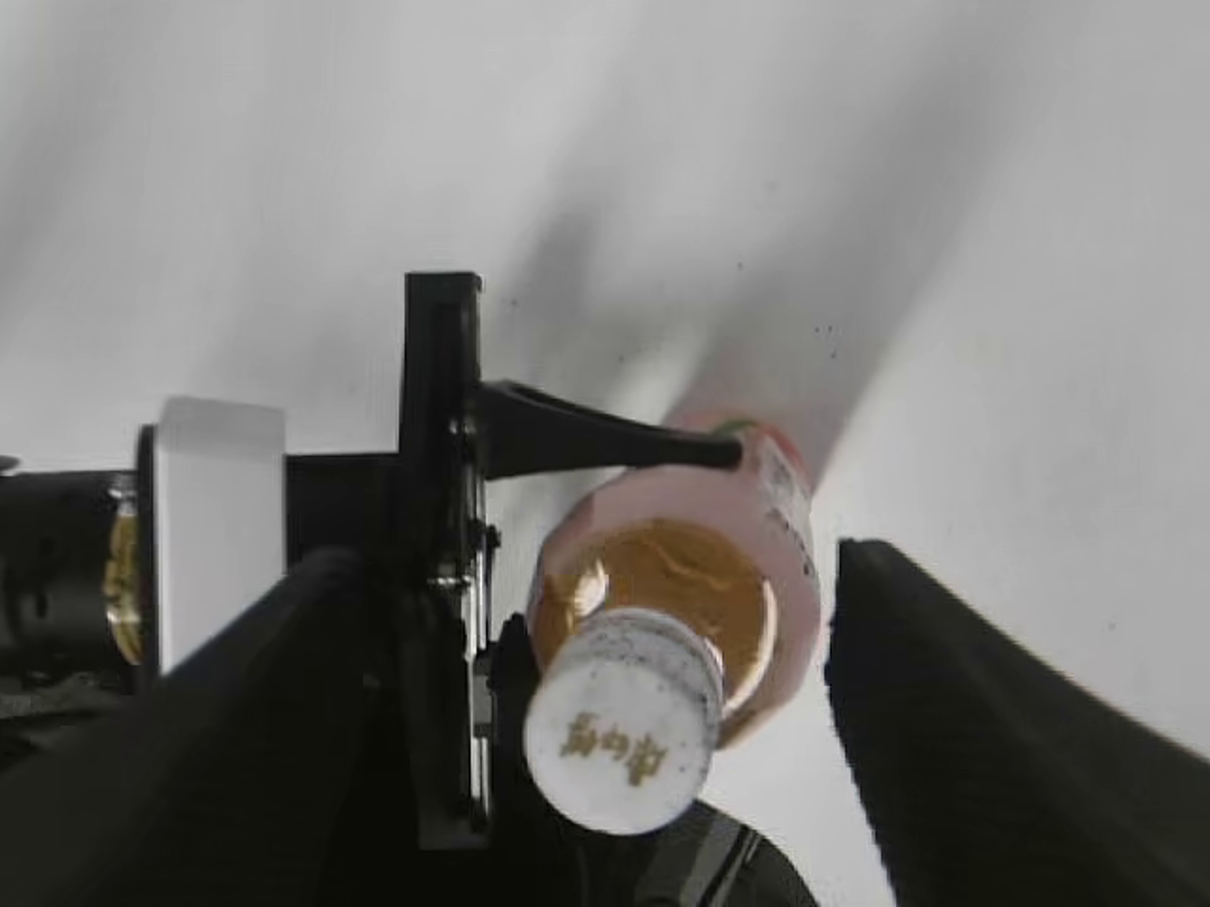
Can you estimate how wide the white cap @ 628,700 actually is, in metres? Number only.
0.027

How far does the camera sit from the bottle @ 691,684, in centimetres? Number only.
13.5

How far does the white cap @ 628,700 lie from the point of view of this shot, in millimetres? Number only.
135

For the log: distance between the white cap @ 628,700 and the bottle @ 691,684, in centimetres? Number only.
0.9

